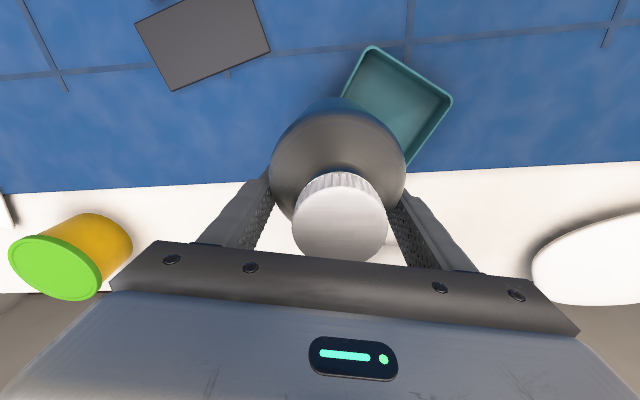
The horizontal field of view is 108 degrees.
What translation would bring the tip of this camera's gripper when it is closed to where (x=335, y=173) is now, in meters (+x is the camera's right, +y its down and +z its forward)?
(-0.004, 0.005, -0.099)

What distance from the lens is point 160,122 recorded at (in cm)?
29.7

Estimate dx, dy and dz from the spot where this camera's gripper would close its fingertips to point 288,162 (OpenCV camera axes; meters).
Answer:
(-0.029, -0.004, -0.074)

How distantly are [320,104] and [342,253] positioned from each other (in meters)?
0.115

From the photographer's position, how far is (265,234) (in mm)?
378

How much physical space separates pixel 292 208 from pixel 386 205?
5.7 centimetres

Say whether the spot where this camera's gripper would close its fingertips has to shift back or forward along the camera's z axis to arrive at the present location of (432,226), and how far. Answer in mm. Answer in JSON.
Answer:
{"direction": "back", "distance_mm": 81}

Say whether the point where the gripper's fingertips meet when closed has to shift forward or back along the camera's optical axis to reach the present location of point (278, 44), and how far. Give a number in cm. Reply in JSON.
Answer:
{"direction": "forward", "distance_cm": 4.8}

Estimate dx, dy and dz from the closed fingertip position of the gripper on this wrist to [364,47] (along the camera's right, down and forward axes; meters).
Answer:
(0.037, -0.146, 0.045)

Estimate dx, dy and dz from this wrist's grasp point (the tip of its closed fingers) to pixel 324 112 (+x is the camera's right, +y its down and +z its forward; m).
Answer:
(-0.008, -0.032, -0.075)

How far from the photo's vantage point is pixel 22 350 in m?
1.214

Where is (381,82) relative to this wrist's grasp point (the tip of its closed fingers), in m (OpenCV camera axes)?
(0.059, -0.115, 0.058)

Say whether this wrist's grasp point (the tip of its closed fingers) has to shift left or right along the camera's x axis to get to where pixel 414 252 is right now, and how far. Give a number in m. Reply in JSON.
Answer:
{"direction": "right", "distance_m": 0.040}

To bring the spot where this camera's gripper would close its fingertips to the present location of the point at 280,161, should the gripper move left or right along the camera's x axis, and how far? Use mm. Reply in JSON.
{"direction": "left", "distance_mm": 34}

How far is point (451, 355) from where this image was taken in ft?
0.174

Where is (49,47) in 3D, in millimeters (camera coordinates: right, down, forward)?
(-305, -172, 264)

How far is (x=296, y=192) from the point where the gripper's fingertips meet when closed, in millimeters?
80

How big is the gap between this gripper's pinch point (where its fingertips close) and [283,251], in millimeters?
223

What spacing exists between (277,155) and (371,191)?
6.5 cm

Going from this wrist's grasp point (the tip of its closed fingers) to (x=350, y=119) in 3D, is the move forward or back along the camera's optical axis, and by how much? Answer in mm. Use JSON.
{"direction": "back", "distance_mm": 79}
